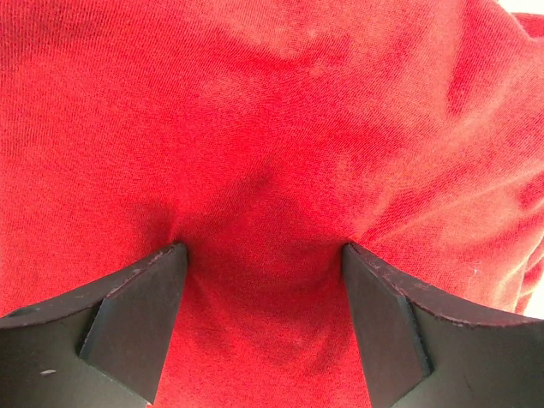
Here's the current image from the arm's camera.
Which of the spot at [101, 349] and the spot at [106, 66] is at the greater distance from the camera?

spot at [106, 66]

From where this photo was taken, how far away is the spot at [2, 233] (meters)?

0.126

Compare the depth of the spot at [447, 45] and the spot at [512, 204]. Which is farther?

spot at [512, 204]

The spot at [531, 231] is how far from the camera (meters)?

0.155

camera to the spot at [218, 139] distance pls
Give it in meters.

0.127

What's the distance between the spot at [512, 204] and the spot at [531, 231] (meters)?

0.016

